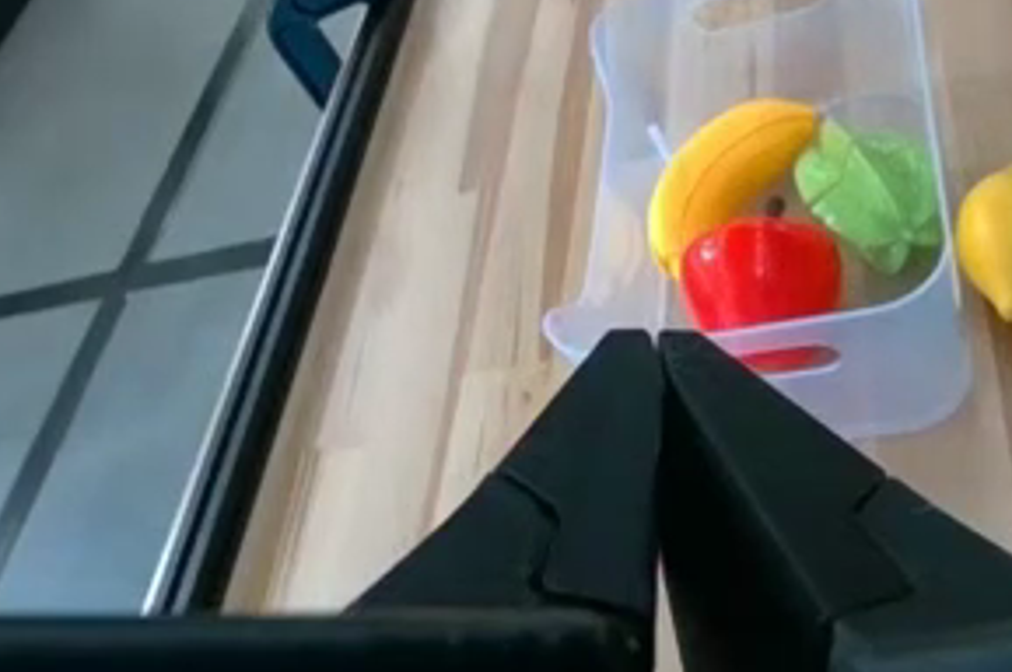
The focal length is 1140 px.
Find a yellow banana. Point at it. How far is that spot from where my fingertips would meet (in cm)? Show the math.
Where the fingertips would meet: pixel (674, 389), depth ≈ 11.0 cm
Yellow banana: pixel (737, 159), depth ≈ 44.6 cm
Forward = object depth − fingertip depth = 44.6 − 11.0 = 33.6 cm
Right of the fingertips ≈ 5.6 cm
Down from the fingertips ≈ -3.2 cm
Total distance = √(forward² + right² + down²) = √(33.6² + 5.6² + (-3.2)²) = 34.2 cm
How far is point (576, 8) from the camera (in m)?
0.65
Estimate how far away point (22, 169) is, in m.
2.46
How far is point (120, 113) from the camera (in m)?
2.45
